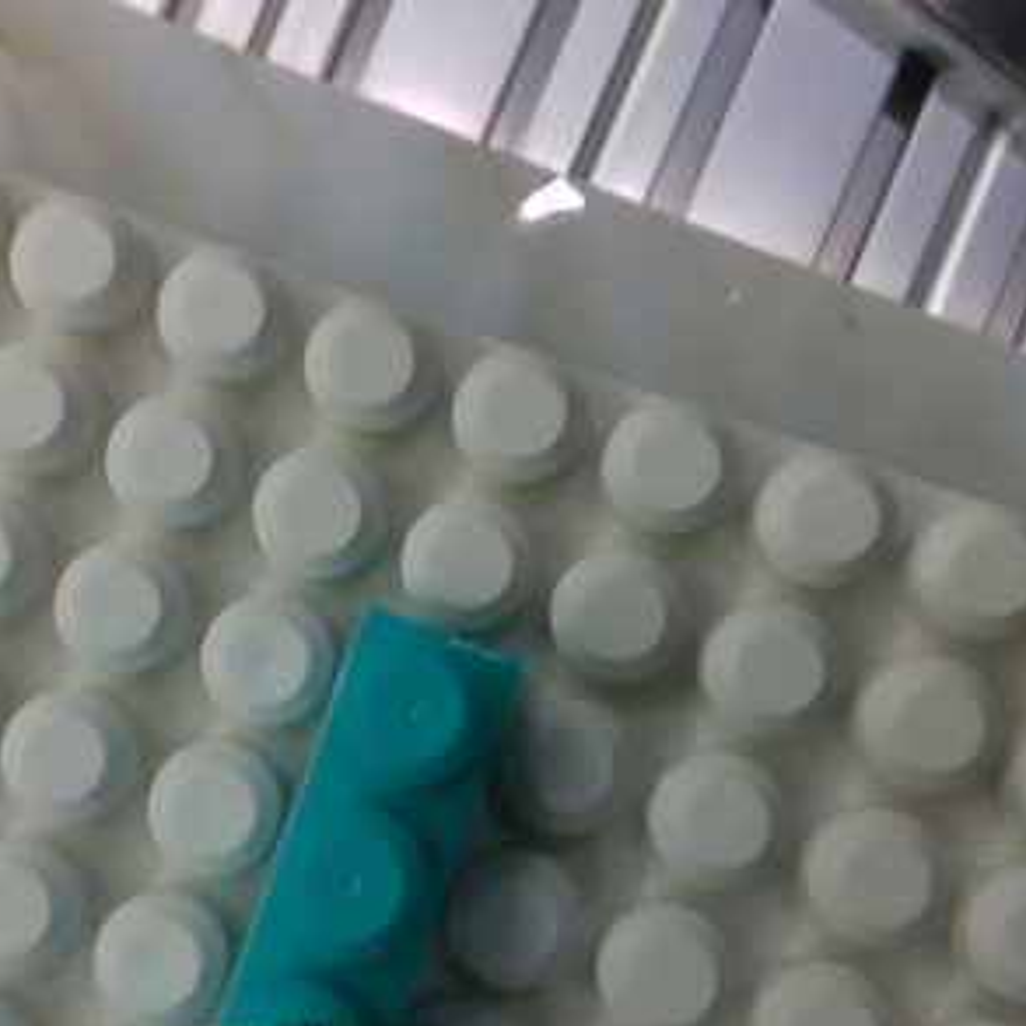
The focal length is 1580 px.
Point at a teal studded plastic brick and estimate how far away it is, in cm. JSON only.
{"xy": [421, 695], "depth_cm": 27.8}
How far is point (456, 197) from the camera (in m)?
0.358
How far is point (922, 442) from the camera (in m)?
0.352
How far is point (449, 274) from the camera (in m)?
0.357
